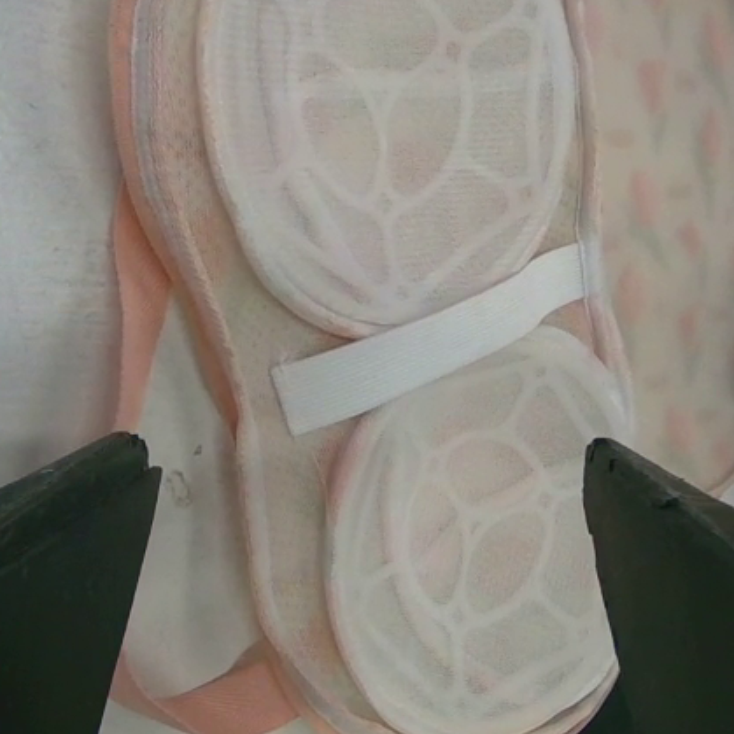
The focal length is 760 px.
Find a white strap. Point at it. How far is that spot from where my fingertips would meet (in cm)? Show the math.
Where the fingertips would meet: at (364, 451), depth ~ 14.9 cm
White strap: at (340, 382), depth ~ 23.2 cm
Forward = object depth - fingertip depth = 23.2 - 14.9 = 8.3 cm
Right of the fingertips ~ -1.0 cm
Down from the fingertips ~ -1.2 cm
Straight-line distance = sqrt(forward**2 + right**2 + down**2) = sqrt(8.3**2 + (-1.0)**2 + (-1.2)**2) = 8.4 cm
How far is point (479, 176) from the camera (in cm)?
26.0
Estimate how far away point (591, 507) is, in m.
0.144
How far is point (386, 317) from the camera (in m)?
0.237
